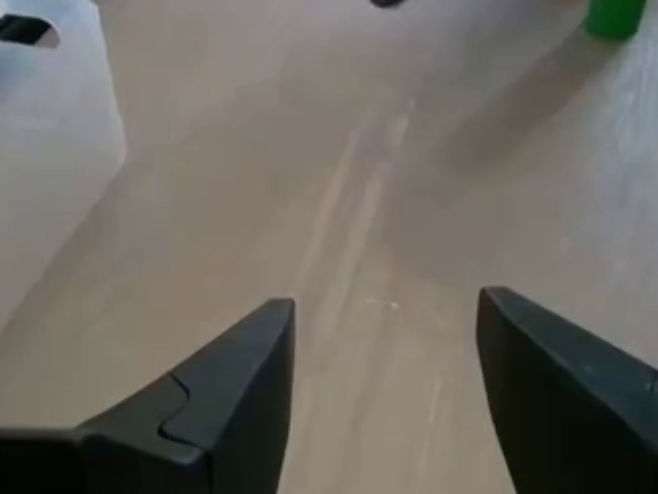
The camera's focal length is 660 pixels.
[request] Which sits further from the lens, pixel (364, 454) or pixel (137, 413)?
[reply] pixel (364, 454)
[request] Which sits further from the lens, pixel (346, 1) or pixel (370, 360)?
[reply] pixel (346, 1)
[request] Which sits further from the lens, pixel (545, 94) or pixel (53, 157)?
[reply] pixel (545, 94)
